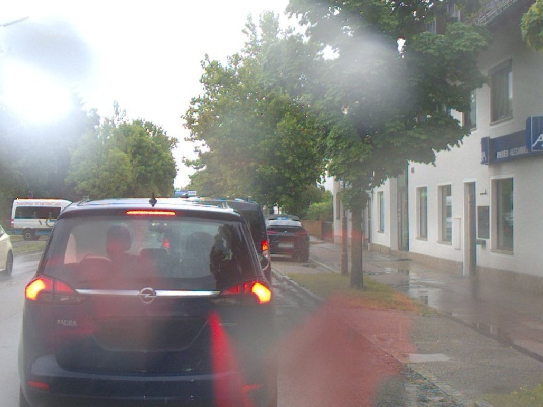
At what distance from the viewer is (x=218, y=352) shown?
531 centimetres

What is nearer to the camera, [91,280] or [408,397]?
[91,280]

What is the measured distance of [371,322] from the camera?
41.6 feet

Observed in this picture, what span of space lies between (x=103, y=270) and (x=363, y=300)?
10.6m

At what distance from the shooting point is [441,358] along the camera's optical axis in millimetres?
9684

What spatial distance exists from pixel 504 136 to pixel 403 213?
1401 cm

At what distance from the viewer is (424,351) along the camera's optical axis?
10209 millimetres

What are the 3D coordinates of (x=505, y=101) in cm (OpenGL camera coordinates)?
(554, 231, -2067)

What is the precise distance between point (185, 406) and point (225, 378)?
295 millimetres

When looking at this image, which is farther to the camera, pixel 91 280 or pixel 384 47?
pixel 384 47

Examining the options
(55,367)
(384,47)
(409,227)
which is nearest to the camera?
(55,367)

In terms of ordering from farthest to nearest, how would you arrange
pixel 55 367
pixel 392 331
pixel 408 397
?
pixel 392 331 → pixel 408 397 → pixel 55 367

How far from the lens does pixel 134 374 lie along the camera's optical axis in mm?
5216

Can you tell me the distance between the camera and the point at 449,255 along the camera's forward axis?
81.3ft

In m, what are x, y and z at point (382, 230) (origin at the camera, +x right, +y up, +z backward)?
(4.60, -1.09, -35.87)

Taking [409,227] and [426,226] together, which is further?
[409,227]

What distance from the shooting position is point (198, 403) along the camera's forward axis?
525 cm

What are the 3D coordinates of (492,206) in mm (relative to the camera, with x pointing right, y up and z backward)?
(5272, -81, -20776)

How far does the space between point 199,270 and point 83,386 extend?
101 cm

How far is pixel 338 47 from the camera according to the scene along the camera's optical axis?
15879 millimetres

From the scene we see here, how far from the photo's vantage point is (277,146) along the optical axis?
141ft

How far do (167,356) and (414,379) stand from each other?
3.89 m

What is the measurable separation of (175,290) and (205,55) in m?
42.1
